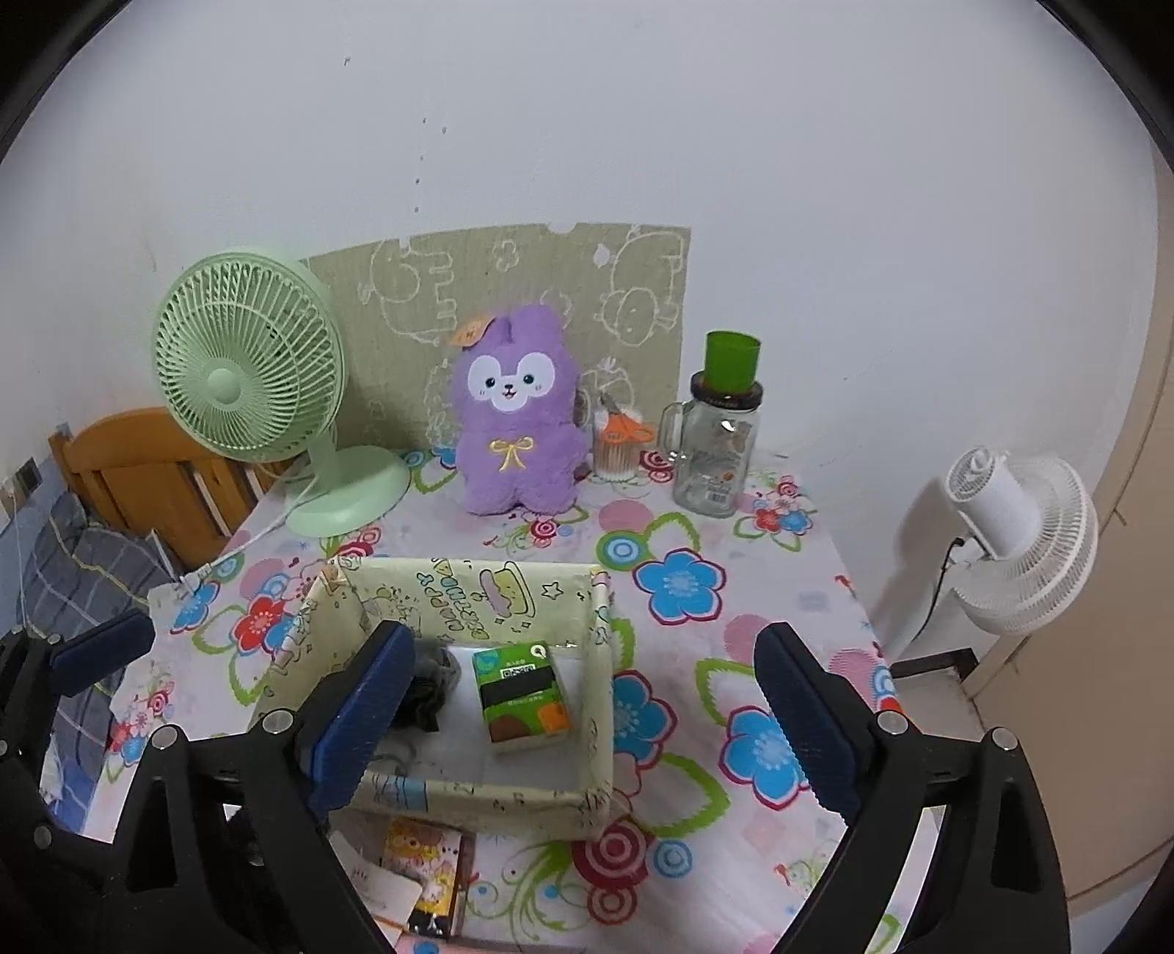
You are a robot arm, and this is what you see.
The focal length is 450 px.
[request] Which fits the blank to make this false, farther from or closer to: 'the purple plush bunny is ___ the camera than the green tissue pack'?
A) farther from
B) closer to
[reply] B) closer to
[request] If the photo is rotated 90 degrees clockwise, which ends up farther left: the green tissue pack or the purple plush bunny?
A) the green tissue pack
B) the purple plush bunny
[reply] A) the green tissue pack
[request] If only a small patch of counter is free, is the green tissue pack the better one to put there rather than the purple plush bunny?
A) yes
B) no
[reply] A) yes
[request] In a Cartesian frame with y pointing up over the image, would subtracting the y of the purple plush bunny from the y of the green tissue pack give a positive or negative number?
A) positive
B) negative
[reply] B) negative
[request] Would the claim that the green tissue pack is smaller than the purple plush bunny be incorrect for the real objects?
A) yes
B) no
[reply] B) no
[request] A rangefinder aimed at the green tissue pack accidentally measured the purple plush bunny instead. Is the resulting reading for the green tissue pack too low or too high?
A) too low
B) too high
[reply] B) too high
